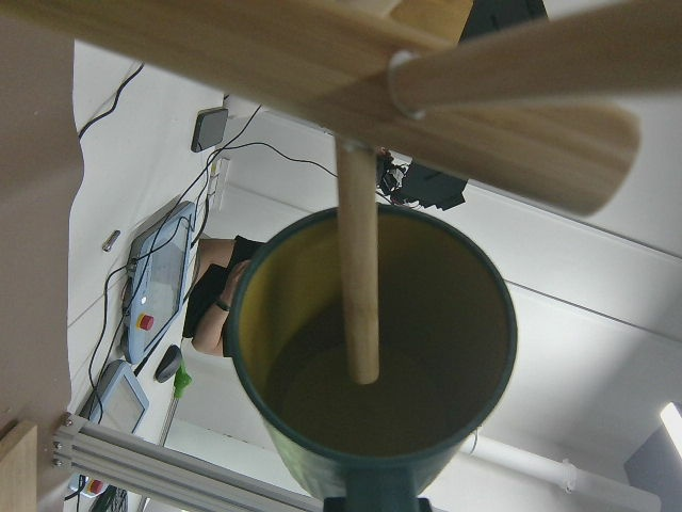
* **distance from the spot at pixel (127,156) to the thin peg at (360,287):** 70.8 centimeters
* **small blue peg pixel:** no small blue peg visible
